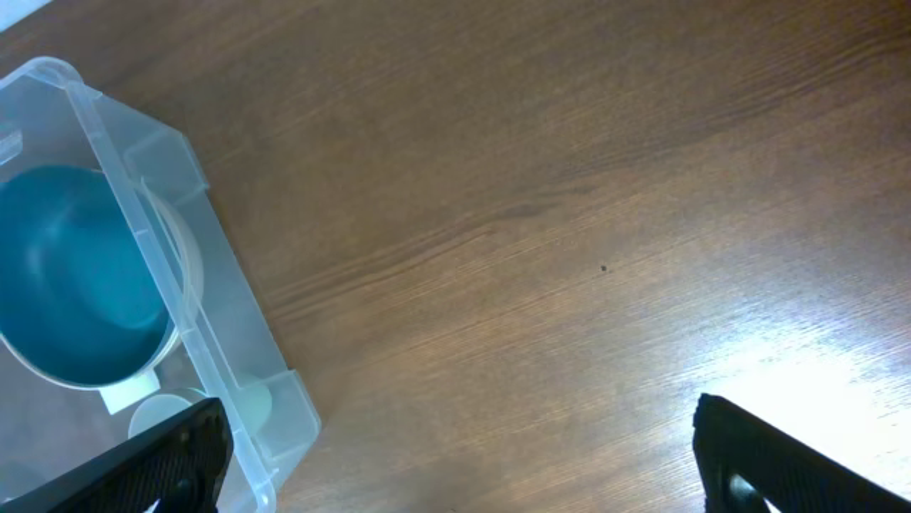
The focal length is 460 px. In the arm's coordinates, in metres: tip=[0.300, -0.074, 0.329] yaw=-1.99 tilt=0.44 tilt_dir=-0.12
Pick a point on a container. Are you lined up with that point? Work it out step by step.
Container: pixel (201, 365)
Going straight down, the gripper lands at: (503, 290)
Error right in the picture: about -0.213 m
Error up in the picture: about -0.047 m
Picture right, in the arm's axes = (cos(yaw), sin(yaw)) = (cos(-1.99), sin(-1.99)) = (-0.407, -0.913)
Picture up, in the arm's axes = (-sin(yaw), cos(yaw)) = (0.913, -0.407)
Move = error right * picture right + error up * picture up = -0.213 * (-0.407, -0.913) + (-0.047) * (0.913, -0.407) = (0.044, 0.214) m
New position = tip + move = (0.300, -0.074) + (0.044, 0.214) = (0.344, 0.140) m
Length of the move = sqrt(0.044^2 + 0.214^2) = 0.218 m
Lined up (within 0.02 m)? 0.218 >= 0.02, so no
